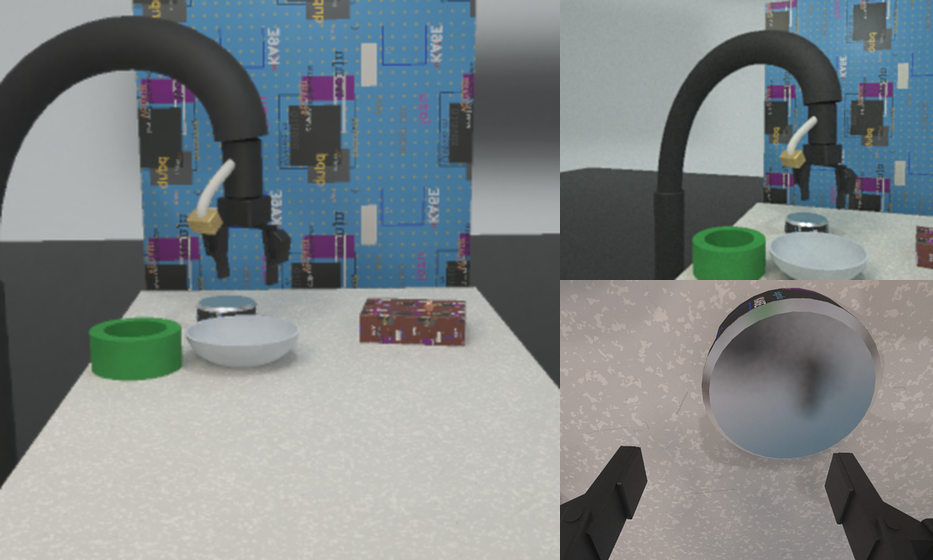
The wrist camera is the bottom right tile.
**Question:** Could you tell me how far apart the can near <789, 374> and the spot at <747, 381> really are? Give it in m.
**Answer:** 0.019

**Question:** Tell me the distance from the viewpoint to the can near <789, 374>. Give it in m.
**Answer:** 0.123

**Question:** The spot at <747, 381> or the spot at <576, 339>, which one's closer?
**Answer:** spot at <747, 381>

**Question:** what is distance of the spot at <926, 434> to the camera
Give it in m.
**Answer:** 0.186

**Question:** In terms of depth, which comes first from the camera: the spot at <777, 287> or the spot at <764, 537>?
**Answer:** spot at <777, 287>

